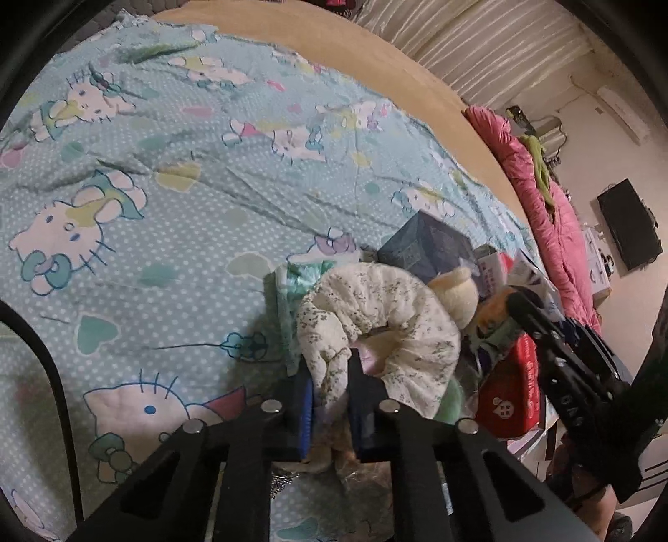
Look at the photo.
1. What depth does the camera see the Hello Kitty sheet at 167,200 at (cm)?
15.0cm.
2. The white floral scrunchie at 376,329 is how far from the camera (cm)?
13.3cm.
3. Tell me the distance from the camera to the surface at 383,227. Measure in cm.
27.2cm.
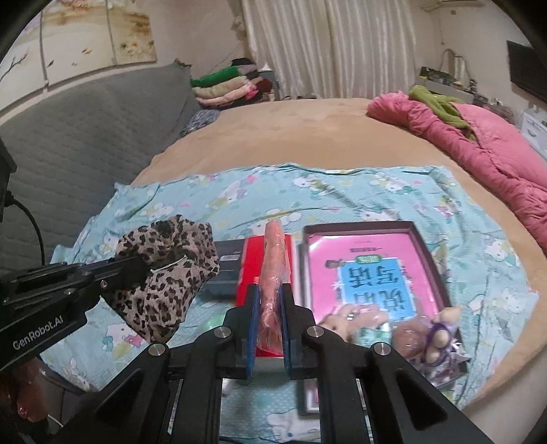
4. What depth does the camera see the surface at 260,317 at (cm)?
10.6cm.
5. The red pack at 248,271 is how far from the camera (cm)?
27.5cm.
6. Tell me the distance from the camera to the pink tray at 425,255. Measure in cm.
31.4cm.
